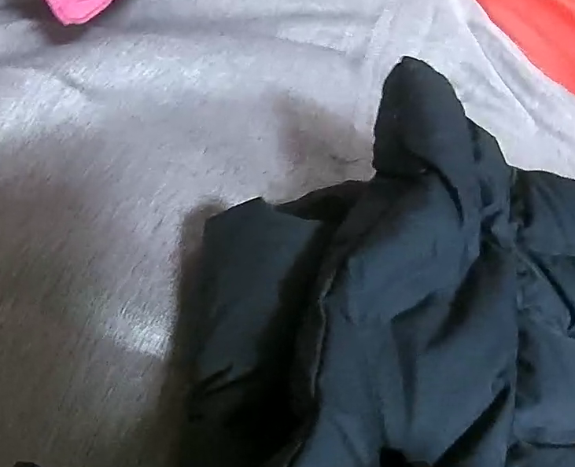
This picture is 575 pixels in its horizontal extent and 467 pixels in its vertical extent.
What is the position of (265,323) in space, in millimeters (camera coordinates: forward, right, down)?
(126, -6, 24)

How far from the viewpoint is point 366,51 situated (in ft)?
1.03

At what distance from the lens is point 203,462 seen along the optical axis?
0.355ft

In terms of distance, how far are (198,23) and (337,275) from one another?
0.695 feet

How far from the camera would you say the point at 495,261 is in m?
0.15

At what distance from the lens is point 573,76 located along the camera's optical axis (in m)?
0.54

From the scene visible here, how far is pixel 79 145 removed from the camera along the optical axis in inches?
7.15

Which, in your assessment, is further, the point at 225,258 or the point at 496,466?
the point at 225,258

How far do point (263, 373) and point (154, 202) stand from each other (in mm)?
89

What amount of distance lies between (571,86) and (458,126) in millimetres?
525

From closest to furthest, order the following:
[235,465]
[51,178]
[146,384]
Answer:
[235,465] < [146,384] < [51,178]

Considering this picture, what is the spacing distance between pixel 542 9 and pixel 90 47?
0.58 metres

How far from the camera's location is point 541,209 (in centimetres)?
17.8

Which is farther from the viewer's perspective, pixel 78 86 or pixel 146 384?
pixel 78 86

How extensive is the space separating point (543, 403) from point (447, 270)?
2.06 inches

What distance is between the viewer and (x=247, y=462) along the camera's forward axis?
4.18 inches

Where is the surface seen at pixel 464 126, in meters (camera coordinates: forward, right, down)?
(0.160, 0.062, -0.039)

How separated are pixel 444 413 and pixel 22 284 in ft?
0.43

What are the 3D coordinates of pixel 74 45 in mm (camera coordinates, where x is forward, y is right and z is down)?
(214, -101, -100)

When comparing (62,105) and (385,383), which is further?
(62,105)

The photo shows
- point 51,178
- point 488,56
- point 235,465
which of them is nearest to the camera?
point 235,465

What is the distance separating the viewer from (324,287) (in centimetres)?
11.7

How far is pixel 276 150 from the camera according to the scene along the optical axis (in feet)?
0.74
